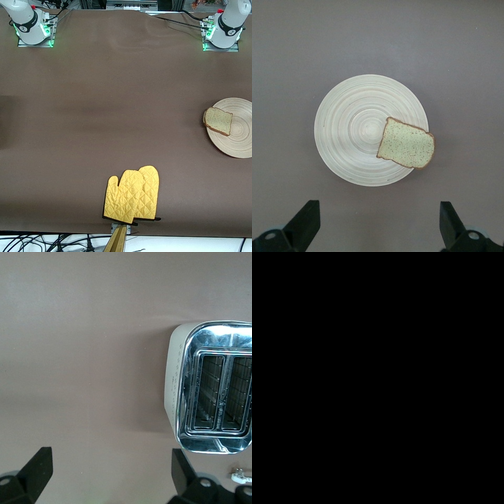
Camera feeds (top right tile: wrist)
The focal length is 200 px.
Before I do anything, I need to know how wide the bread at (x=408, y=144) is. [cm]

Around 13.8 cm, I'd say.

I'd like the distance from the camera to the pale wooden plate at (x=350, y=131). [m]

Maybe 0.559 m.

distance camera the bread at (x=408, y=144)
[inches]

About 20.8 in from the camera.

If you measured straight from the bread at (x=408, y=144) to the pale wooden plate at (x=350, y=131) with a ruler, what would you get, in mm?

Approximately 164 mm.

